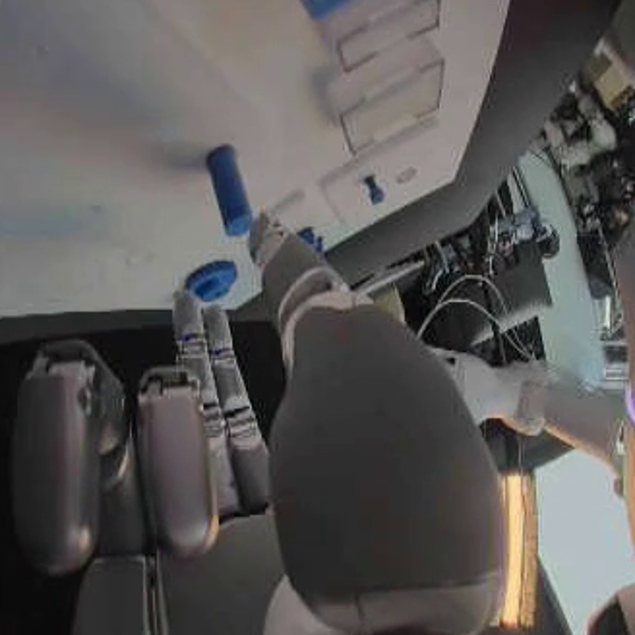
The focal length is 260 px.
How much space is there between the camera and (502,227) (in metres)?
1.264

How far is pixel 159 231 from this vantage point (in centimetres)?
16.9

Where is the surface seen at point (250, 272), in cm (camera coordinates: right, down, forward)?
(-8.6, -4.8, 33.0)

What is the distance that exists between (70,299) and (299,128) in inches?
8.52

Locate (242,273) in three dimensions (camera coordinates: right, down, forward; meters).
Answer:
(-0.093, -0.046, 0.322)

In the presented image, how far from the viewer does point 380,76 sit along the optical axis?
0.391ft

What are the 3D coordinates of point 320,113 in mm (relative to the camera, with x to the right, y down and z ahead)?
(4, -102, 148)

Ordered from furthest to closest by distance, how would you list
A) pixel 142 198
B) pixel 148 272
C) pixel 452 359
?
pixel 452 359
pixel 148 272
pixel 142 198

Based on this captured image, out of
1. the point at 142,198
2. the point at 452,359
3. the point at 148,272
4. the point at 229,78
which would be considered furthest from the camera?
the point at 452,359

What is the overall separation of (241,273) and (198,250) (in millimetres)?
98

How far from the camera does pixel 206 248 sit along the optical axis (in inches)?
8.90

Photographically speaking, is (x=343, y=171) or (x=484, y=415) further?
(x=484, y=415)

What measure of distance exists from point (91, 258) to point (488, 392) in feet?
1.747

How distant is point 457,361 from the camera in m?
0.386

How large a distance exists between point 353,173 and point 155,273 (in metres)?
0.194

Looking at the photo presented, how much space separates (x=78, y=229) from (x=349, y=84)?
6.74 inches

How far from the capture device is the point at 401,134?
19.0cm

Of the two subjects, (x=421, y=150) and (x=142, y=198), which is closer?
(x=142, y=198)

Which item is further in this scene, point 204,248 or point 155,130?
point 204,248

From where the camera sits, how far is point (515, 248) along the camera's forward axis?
133.0 cm

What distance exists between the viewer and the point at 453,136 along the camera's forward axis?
8.83 inches

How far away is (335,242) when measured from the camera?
0.374m

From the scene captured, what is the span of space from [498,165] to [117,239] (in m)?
0.485
